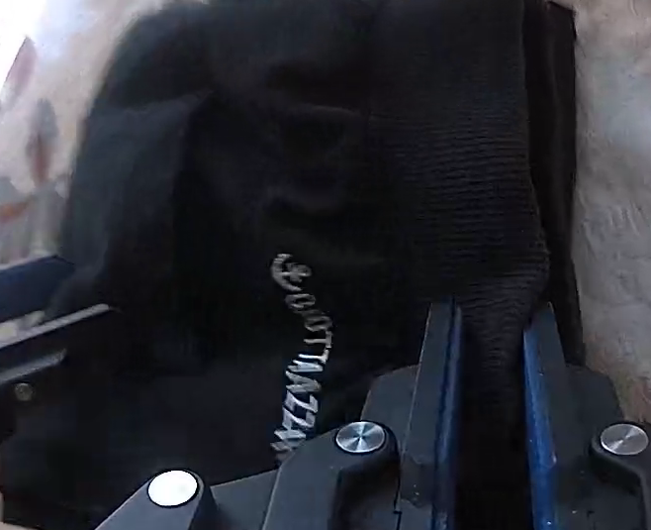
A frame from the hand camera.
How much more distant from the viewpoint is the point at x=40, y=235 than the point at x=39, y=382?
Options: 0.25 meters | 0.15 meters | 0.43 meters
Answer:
0.15 meters
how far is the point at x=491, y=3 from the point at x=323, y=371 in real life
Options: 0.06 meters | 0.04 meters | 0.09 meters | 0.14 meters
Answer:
0.09 meters
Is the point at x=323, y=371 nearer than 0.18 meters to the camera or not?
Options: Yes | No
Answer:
Yes
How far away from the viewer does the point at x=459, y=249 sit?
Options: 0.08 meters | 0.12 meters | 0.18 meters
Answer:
0.12 meters
